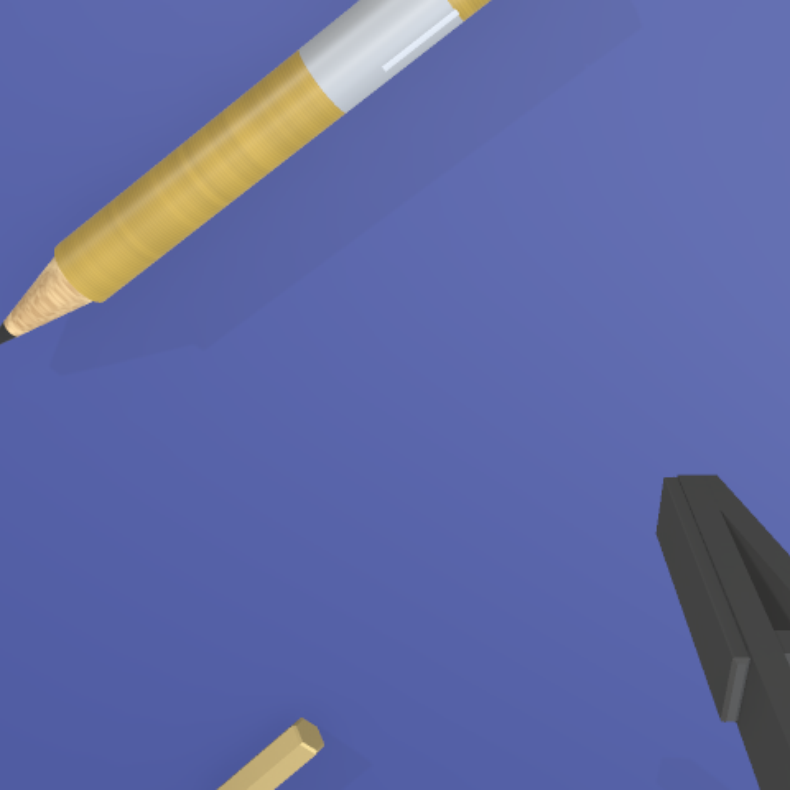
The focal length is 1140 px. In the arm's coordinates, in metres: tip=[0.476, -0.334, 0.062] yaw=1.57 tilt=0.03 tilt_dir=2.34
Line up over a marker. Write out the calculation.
Marker: pixel (234, 152)
Going straight down, the gripper lands at: (238, 208)
Offset right in the image ~ 0.002 m
Offset up in the image ~ 0.014 m
Image right, in the arm's axes = (cos(yaw), sin(yaw)) = (cos(1.57), sin(1.57)) = (0.001, 1.000)
Image up, in the arm's axes = (-sin(yaw), cos(yaw)) = (-1.000, 0.001)
Move = offset right * image right + offset up * image up = 0.002 * (0.001, 1.000) + 0.014 * (-1.000, 0.001) = (-0.014, 0.002) m
Goal = tip + move = (0.476, -0.334) + (-0.014, 0.002) = (0.462, -0.332) m
Distance to move = sqrt((-0.014)**2 + 0.002**2) = 0.014 m
Lined up to begin with (within 0.02 m)? 0.014 < 0.02, so yes
